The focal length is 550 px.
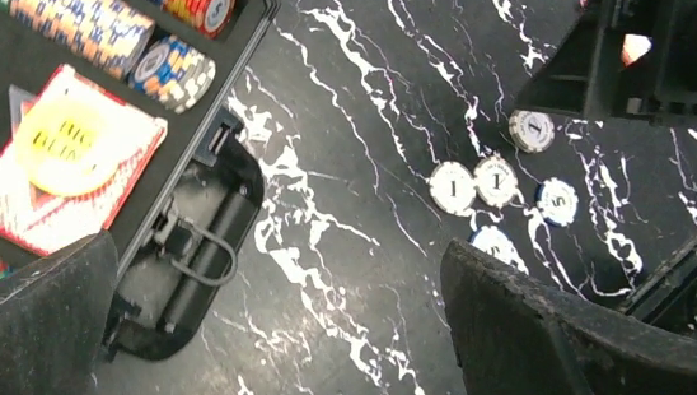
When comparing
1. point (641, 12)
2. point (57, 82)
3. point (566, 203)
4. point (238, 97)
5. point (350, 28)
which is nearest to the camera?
point (57, 82)

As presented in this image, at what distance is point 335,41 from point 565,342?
35.4 centimetres

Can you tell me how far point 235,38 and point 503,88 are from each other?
240 millimetres

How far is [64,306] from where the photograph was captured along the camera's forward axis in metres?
0.110

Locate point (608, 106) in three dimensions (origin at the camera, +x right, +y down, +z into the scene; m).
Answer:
(0.152, -0.054, 0.341)

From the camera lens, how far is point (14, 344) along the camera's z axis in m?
0.089

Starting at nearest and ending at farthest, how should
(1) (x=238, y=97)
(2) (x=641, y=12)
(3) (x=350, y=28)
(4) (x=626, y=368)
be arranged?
(4) (x=626, y=368)
(2) (x=641, y=12)
(1) (x=238, y=97)
(3) (x=350, y=28)

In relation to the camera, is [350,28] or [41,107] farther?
[350,28]

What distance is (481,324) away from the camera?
12.4 cm

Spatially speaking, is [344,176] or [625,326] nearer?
[625,326]

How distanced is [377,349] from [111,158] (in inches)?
8.81

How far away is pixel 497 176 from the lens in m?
0.448

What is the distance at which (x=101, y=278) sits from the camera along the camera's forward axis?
0.133 metres

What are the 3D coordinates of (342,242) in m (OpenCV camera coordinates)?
(-0.005, 0.031, 0.391)

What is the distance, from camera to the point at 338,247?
38.9cm

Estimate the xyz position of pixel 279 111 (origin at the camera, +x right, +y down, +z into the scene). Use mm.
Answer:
(-50, -61, 386)

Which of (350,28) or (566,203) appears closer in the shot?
(350,28)

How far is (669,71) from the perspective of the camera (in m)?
0.323

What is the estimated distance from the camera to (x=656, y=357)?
7.3cm

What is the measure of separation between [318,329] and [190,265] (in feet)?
0.334

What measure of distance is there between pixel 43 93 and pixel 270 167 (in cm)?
15.5

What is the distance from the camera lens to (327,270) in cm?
38.3

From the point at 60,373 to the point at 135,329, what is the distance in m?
0.195
